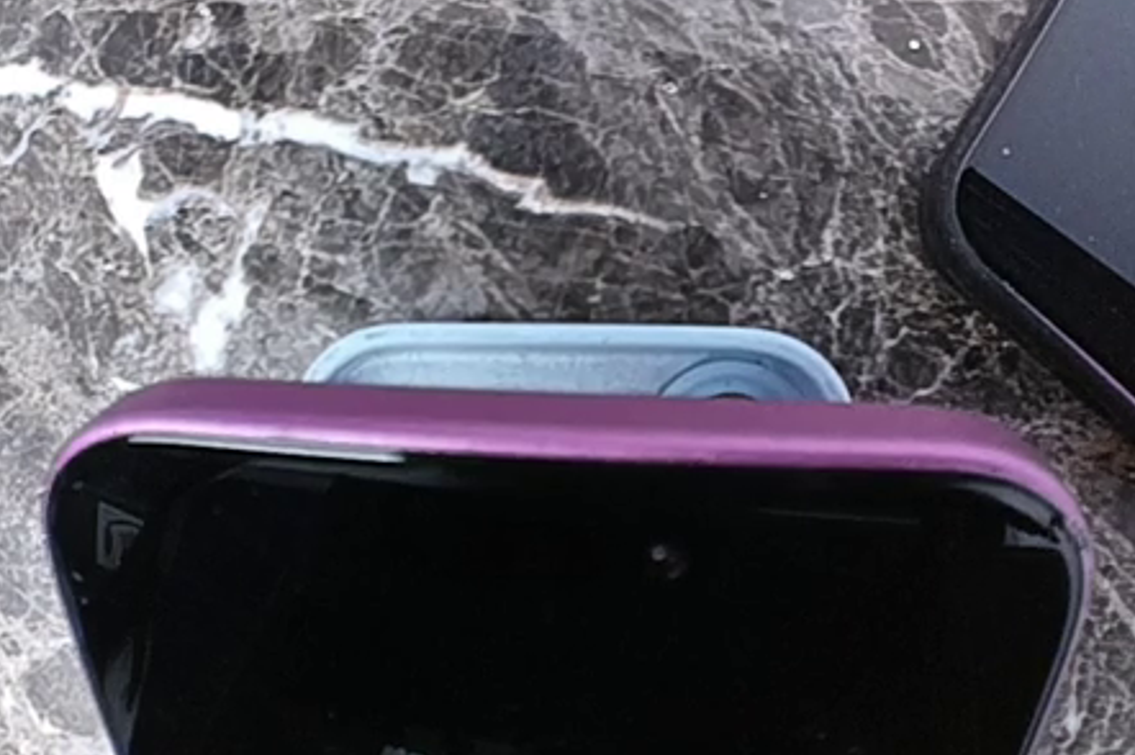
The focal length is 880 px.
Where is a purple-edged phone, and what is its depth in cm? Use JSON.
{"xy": [568, 702], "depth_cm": 5.5}
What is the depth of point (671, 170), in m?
0.126
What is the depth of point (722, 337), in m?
0.120
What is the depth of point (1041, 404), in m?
0.119
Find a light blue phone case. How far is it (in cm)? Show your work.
Pixel: (568, 360)
Endpoints: (325, 350), (831, 366)
Size in pixels = sqrt((831 - 325)**2 + (366 - 350)**2) = 506 px
Actual size ~ 7.2 cm
Distance from the camera = focal length * actual size / size in pixels = 880 * 7.2 / 506 = 12.5 cm
